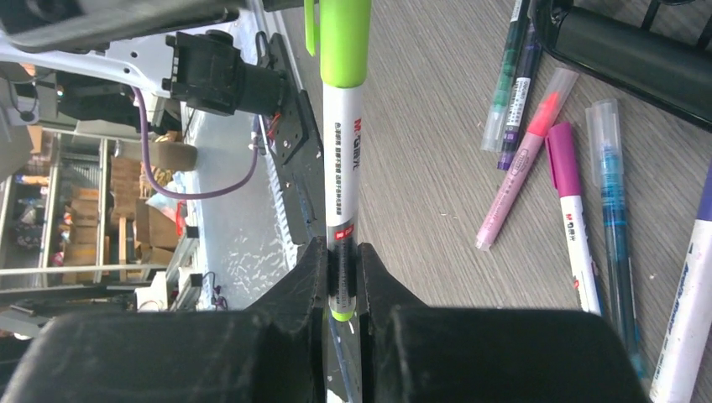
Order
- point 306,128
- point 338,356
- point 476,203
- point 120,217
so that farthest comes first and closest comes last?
point 120,217 → point 306,128 → point 338,356 → point 476,203

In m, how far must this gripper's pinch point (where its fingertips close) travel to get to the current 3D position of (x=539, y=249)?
0.136

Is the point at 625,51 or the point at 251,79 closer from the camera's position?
the point at 625,51

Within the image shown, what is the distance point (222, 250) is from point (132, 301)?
1.672 ft

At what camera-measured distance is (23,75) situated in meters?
0.718

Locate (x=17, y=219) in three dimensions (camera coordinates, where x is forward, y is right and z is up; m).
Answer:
(3.233, -3.011, -0.122)

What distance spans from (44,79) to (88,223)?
11.025ft

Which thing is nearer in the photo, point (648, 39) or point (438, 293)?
point (648, 39)

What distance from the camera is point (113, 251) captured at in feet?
11.172

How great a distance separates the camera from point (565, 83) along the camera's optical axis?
0.667 feet

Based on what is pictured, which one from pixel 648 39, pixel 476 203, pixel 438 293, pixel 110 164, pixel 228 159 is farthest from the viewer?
pixel 110 164

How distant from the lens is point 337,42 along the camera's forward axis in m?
0.078

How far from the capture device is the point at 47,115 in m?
0.769

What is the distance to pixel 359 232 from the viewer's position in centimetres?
36.0

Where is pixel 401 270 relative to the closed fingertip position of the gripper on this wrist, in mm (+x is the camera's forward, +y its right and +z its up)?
(162, 46, -37)

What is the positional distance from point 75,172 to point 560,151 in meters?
4.537

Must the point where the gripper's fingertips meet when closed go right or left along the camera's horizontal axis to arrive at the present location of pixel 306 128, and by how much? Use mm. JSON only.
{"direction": "left", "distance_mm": 53}

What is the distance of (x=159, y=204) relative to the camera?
3.362m

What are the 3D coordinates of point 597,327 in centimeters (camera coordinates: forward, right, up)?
(3.3, 2.3, -1.1)

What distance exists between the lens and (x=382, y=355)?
0.163 feet

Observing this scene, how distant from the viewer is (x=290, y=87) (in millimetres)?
477

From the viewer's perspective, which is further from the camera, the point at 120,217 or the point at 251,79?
the point at 120,217

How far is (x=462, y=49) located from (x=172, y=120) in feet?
4.521

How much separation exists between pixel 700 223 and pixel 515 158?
9.2 cm

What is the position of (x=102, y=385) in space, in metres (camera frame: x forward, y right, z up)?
(0.030, -0.021, -0.015)

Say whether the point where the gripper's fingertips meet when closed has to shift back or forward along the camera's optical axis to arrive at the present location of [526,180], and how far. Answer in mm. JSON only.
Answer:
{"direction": "forward", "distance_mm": 77}

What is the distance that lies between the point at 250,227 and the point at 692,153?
0.524 metres
